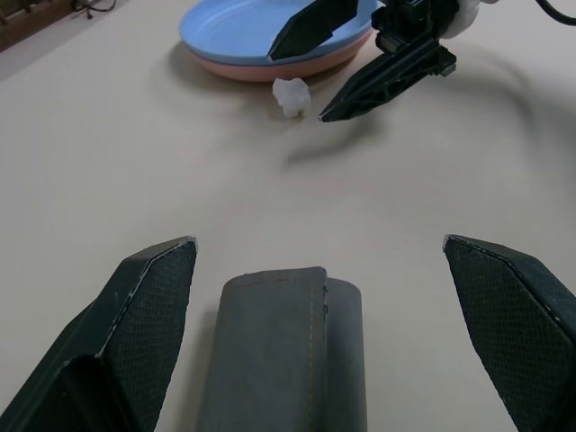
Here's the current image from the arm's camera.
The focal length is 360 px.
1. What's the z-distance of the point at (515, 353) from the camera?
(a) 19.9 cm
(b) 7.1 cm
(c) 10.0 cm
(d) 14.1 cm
b
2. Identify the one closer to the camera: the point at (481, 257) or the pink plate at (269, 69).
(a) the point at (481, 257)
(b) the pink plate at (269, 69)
a
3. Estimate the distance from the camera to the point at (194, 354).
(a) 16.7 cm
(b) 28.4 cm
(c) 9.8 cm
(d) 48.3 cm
a
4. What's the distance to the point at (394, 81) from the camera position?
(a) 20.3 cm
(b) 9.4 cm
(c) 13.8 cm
a
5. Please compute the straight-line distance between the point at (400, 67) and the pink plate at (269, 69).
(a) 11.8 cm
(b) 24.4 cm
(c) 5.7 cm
a
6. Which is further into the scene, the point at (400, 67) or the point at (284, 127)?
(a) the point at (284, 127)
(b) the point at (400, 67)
a
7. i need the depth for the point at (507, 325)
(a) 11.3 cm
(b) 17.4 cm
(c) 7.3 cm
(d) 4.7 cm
c
